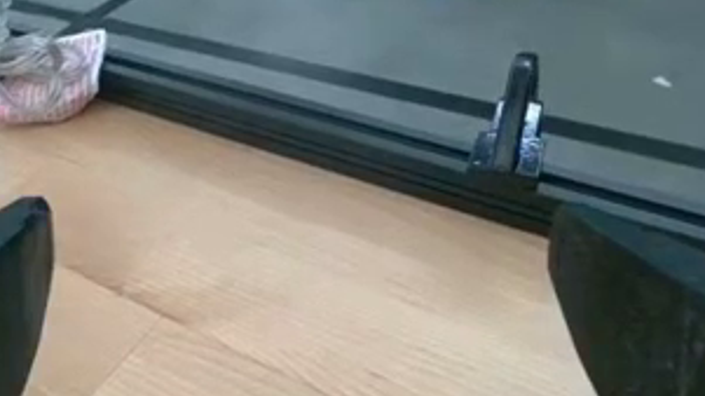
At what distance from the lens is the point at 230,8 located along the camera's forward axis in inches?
88.69

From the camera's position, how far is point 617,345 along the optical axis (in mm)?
99

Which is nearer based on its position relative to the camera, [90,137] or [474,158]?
[474,158]

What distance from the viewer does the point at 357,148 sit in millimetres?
327

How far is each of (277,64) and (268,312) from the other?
177.0 cm

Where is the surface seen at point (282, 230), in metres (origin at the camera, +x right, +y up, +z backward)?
(-0.029, -0.013, -0.304)

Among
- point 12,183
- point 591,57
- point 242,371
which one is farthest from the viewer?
point 591,57

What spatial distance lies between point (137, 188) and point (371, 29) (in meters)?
1.856

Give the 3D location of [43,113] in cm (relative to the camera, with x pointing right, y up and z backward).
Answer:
(-15.5, 4.2, -36.2)

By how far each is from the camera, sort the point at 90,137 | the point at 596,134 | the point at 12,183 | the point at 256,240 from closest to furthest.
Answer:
the point at 256,240 → the point at 12,183 → the point at 90,137 → the point at 596,134

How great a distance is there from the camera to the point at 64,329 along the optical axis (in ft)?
0.866

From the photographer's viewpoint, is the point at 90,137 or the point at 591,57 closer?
the point at 90,137

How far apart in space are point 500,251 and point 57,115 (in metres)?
0.222

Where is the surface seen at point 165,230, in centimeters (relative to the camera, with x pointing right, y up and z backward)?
(-7.7, -1.3, -30.4)

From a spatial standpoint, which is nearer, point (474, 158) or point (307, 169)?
point (474, 158)

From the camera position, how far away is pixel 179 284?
28.1 centimetres

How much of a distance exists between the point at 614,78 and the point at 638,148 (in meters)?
0.274

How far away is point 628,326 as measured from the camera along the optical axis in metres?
0.097

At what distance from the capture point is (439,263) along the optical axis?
29.0 cm

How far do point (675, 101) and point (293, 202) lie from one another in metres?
1.685

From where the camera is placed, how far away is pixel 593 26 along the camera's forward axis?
2.085 m

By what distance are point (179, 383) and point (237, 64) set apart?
181.6 centimetres

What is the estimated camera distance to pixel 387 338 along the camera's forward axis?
0.263m
